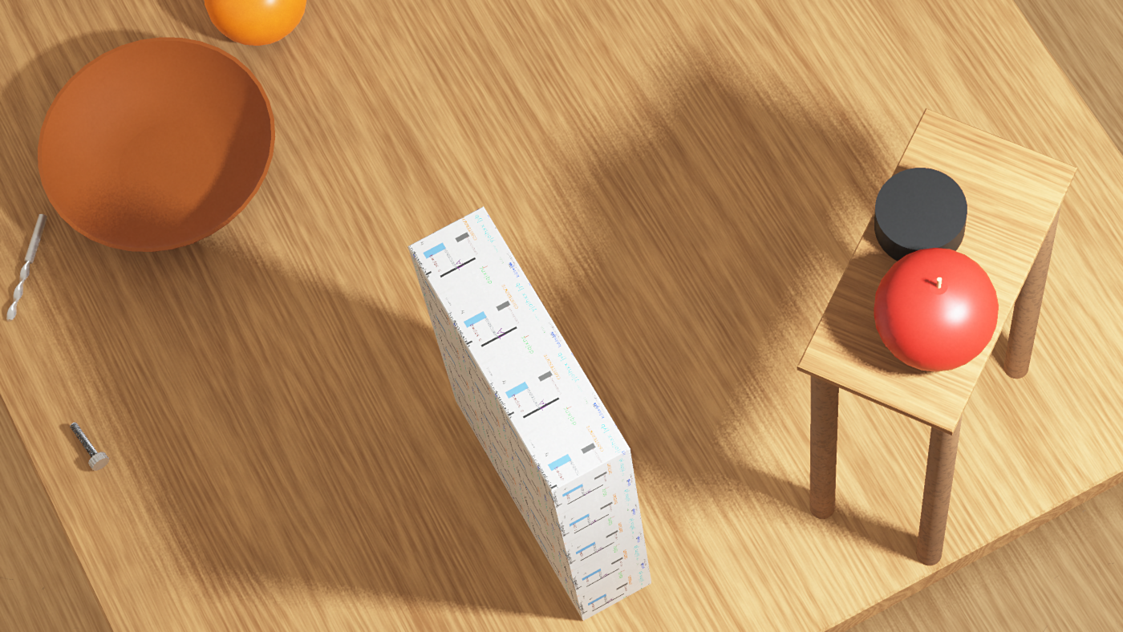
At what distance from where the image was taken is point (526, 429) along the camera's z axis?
1.689 m

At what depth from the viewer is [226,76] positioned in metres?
2.081

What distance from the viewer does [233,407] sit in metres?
2.002

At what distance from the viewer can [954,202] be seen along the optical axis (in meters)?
1.671

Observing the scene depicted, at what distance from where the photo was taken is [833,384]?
5.456ft

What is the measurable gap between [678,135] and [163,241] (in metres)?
0.392

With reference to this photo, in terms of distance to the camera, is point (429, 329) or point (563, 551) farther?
point (429, 329)

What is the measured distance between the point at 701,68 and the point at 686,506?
1.152ft

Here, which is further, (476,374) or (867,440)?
(867,440)

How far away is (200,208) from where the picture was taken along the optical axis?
2064 millimetres

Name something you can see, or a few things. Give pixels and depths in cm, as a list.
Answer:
- bowl [156,144]: 208.9 cm
- box [534,412]: 169.4 cm

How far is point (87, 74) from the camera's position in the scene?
6.818 ft

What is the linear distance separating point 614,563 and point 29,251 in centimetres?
52.9

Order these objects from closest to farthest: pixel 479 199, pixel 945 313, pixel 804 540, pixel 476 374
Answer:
pixel 945 313 → pixel 476 374 → pixel 804 540 → pixel 479 199

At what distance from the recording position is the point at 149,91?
2.098m

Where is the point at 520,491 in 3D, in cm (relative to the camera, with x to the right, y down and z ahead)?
(-2.7, 11.9, 186.3)

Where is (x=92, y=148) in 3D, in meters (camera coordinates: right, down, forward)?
(-0.356, -0.127, 2.085)

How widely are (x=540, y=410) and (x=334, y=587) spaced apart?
317mm
